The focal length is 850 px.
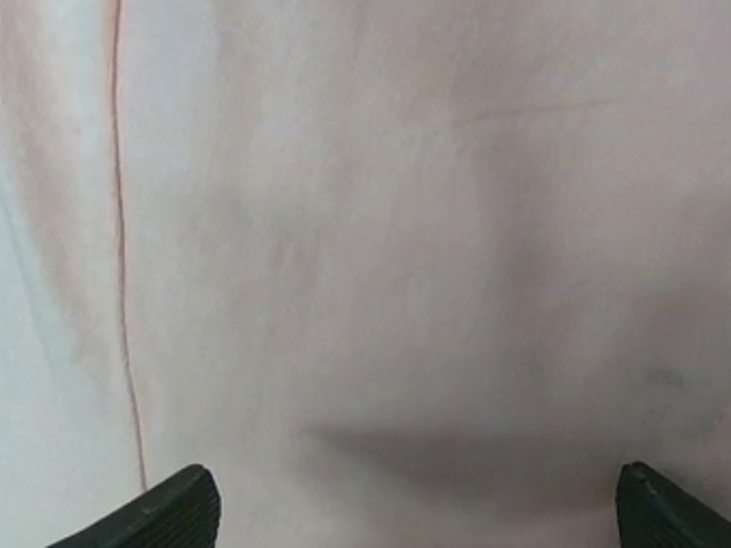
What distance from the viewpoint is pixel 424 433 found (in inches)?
6.36

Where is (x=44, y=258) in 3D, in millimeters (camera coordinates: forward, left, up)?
(193, 70, 3)

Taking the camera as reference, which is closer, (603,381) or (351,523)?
(603,381)

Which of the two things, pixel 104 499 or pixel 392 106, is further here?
pixel 104 499

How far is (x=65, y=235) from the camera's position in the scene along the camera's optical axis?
191 millimetres

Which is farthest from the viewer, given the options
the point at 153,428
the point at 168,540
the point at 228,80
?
the point at 153,428

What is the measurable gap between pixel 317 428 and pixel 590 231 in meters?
0.069

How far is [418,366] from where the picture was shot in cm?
15.9

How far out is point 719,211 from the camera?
133 millimetres

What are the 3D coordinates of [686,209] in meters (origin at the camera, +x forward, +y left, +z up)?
(0.135, -0.052, 0.011)

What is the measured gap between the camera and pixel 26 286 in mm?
199

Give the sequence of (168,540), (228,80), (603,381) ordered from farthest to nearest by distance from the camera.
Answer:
1. (228,80)
2. (603,381)
3. (168,540)

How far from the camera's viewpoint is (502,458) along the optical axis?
0.515ft

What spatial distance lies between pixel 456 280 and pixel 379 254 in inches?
0.62

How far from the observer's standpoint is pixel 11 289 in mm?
206

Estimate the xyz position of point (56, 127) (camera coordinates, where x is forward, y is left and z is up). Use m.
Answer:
(0.187, 0.064, 0.030)

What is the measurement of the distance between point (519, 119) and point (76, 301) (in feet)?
0.350

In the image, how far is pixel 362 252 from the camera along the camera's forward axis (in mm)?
160

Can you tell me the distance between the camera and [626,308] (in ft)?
0.463

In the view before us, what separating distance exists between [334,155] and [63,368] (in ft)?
0.286

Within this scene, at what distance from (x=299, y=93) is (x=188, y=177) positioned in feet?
0.100

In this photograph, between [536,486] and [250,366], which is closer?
[536,486]

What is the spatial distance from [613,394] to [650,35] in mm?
60
